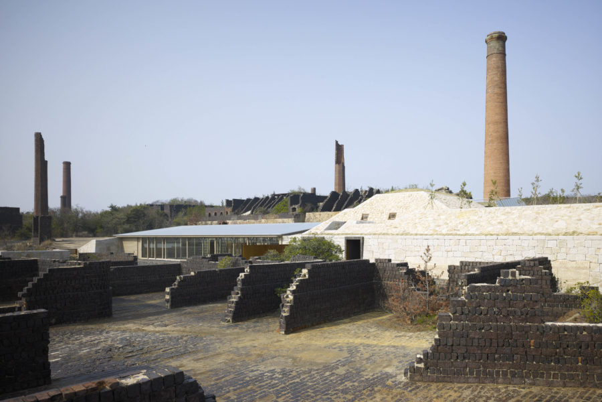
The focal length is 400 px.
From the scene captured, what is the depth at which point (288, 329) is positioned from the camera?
11445mm

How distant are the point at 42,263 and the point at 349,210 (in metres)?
23.7

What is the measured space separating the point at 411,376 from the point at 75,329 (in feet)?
33.7

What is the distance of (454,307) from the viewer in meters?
7.77

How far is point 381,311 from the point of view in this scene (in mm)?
14664

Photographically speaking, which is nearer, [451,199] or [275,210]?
[451,199]

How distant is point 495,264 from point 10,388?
12.3m

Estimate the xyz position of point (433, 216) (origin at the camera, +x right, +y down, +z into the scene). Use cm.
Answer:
(800, 95, 2392)

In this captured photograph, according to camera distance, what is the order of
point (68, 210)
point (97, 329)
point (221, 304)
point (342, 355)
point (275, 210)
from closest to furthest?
point (342, 355) → point (97, 329) → point (221, 304) → point (275, 210) → point (68, 210)

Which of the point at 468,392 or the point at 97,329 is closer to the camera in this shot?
the point at 468,392

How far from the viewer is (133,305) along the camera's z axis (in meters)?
16.6

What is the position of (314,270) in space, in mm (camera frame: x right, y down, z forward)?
(412, 2189, 12555)

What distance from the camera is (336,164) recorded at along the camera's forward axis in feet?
196

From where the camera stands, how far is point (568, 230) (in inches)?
689

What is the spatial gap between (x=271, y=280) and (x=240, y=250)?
16.5 metres

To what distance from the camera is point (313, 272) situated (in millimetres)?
12531

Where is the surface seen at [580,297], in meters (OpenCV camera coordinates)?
(8.04, 2.78, 11.40)

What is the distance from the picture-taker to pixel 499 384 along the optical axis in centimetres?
727

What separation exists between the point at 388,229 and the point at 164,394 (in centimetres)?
2029

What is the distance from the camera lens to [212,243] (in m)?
32.0

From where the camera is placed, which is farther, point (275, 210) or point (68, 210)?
point (68, 210)

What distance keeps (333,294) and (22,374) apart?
848 cm

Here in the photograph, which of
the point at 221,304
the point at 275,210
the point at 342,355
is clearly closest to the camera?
the point at 342,355
